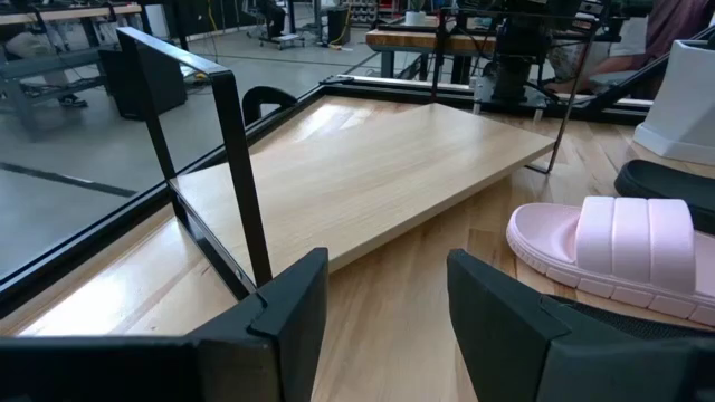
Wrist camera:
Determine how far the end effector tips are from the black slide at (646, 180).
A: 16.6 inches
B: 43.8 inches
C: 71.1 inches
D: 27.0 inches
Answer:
A
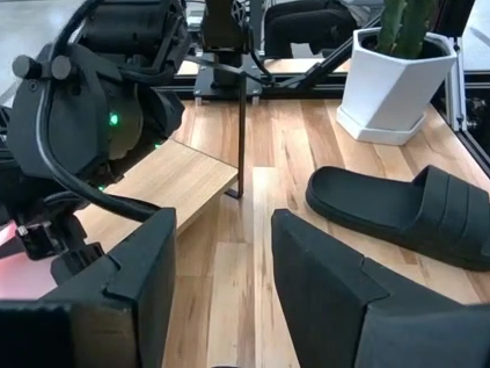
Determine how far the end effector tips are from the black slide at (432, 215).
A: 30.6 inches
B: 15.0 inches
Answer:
B
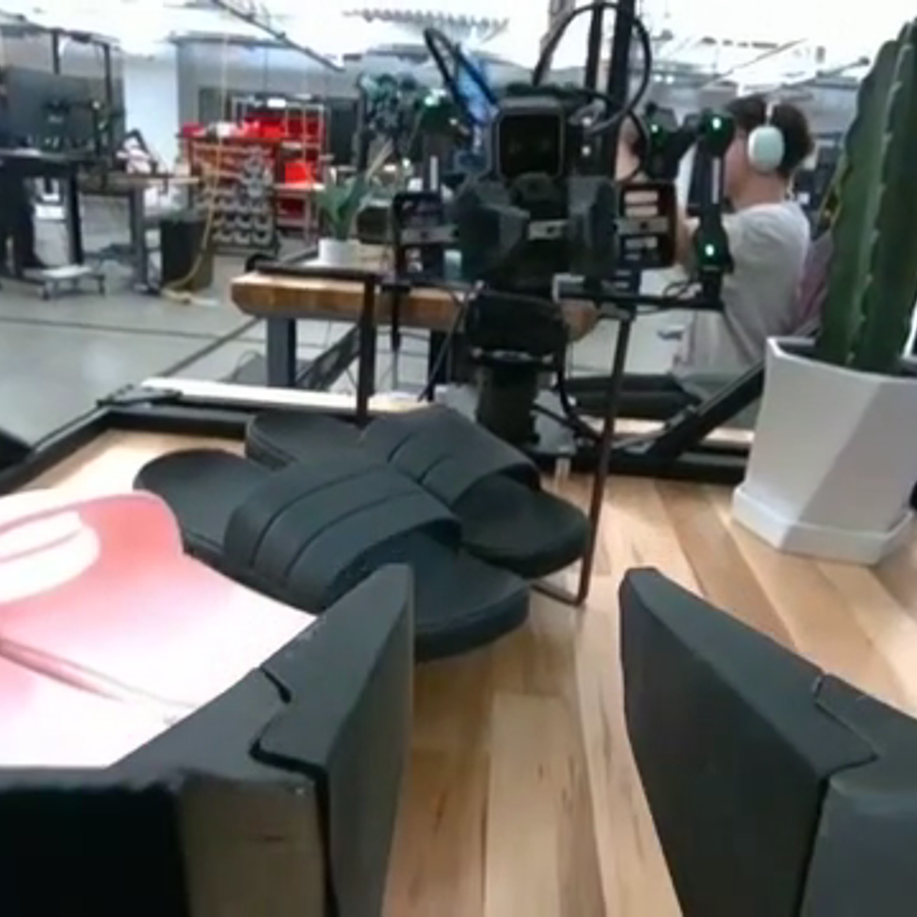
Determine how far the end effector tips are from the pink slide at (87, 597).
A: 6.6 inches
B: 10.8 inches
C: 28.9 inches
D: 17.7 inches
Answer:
B
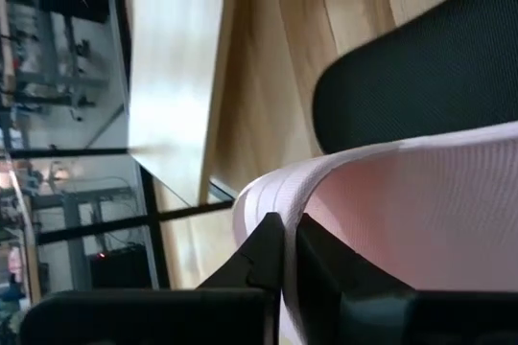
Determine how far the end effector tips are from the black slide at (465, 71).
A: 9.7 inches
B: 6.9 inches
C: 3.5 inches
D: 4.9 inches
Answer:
D
